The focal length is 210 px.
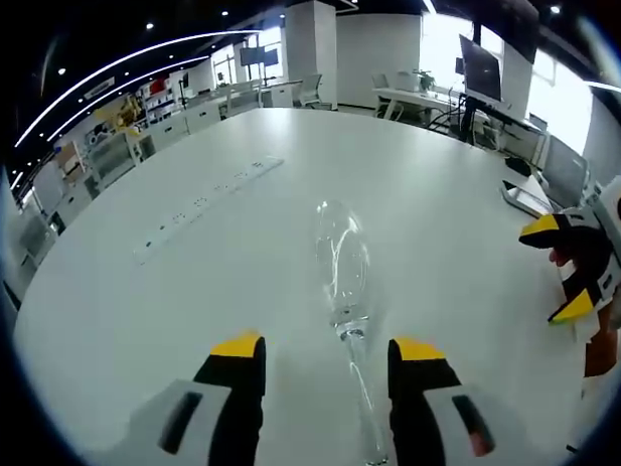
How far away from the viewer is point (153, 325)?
0.155 meters

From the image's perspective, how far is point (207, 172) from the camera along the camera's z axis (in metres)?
0.384

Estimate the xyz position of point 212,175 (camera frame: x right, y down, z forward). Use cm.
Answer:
(-19.0, -11.1, 36.9)

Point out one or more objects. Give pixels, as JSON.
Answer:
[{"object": "white worktop", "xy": [136, 322]}, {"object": "stemmed glass", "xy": [342, 277]}]

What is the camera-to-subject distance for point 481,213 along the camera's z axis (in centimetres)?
23.6

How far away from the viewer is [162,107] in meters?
4.655

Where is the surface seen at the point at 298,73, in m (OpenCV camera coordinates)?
(-0.272, -2.985, 3.158)

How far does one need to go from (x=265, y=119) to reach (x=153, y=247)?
0.627m

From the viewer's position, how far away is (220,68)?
4.157 metres

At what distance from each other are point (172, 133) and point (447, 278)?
7.438ft

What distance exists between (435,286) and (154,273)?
30.9 cm

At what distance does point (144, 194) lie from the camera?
0.366 metres

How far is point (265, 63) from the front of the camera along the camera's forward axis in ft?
9.526

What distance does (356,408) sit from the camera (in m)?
0.105

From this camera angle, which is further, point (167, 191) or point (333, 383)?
point (167, 191)

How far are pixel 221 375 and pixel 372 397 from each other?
0.347 ft

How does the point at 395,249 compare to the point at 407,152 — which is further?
the point at 407,152

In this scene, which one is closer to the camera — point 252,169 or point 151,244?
point 151,244
